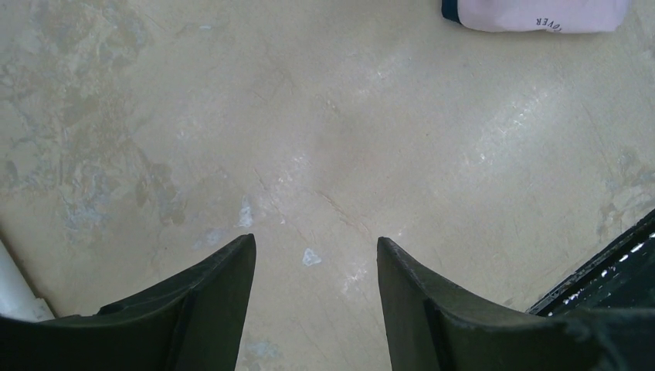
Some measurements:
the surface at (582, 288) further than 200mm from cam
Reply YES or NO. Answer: YES
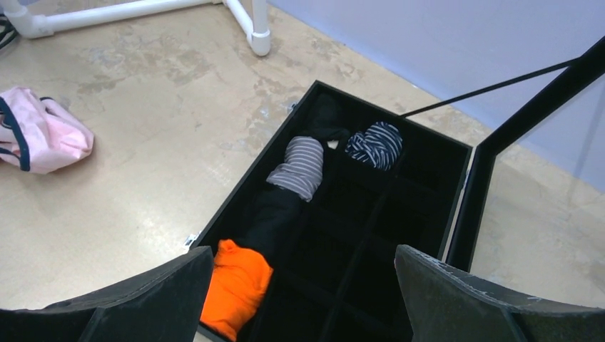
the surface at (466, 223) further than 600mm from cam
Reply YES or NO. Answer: NO
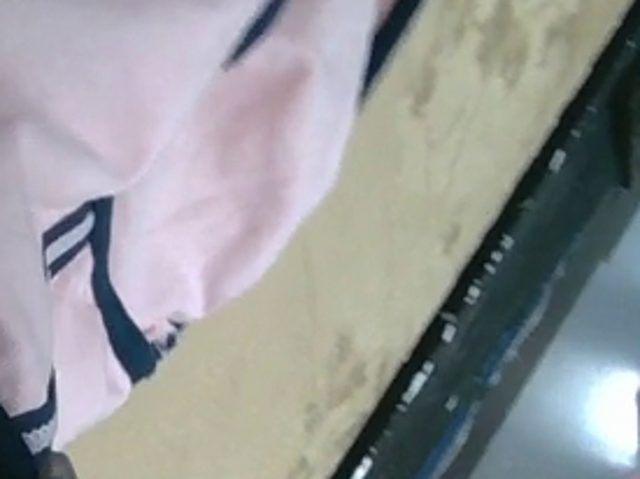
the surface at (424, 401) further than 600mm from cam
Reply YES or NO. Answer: NO
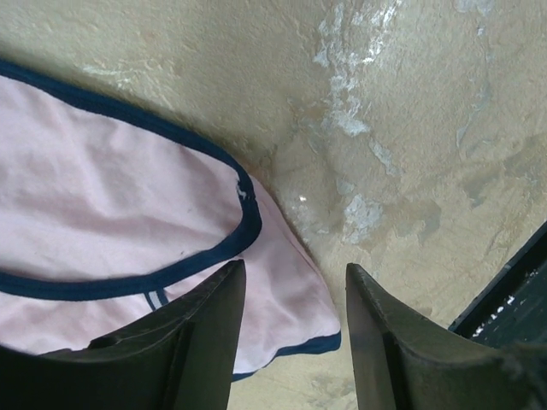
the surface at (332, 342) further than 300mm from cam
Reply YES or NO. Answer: NO
